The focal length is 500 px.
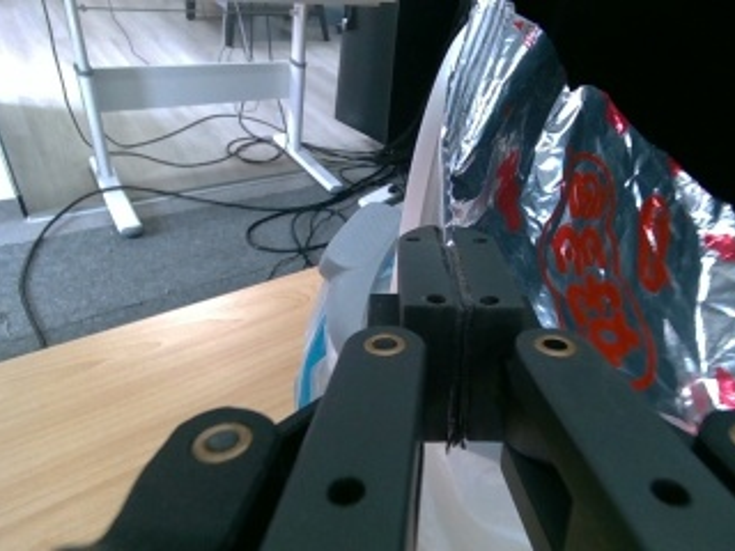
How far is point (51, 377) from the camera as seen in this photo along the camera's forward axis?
0.474 m

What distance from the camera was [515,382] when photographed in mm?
76

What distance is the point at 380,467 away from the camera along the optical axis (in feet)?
0.179

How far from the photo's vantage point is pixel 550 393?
6.5 centimetres

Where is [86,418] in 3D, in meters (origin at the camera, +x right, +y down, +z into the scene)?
(-0.239, 0.123, 0.445)

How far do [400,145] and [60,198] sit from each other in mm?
1255

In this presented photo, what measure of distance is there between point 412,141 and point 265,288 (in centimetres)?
158.8

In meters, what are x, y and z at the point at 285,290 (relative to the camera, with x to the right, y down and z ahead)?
(-0.095, 0.018, 0.602)

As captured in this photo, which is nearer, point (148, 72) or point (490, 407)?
point (490, 407)

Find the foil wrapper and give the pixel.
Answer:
[612,265]

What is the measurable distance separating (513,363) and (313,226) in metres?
1.795

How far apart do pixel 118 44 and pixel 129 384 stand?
2833mm

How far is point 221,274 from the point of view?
157.8 cm

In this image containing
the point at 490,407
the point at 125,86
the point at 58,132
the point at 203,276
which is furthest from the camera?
the point at 58,132

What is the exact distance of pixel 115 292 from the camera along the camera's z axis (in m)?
1.465

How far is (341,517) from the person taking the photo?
4.9 centimetres

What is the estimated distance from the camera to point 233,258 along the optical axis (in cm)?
165.1

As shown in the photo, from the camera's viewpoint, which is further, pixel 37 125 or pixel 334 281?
pixel 37 125
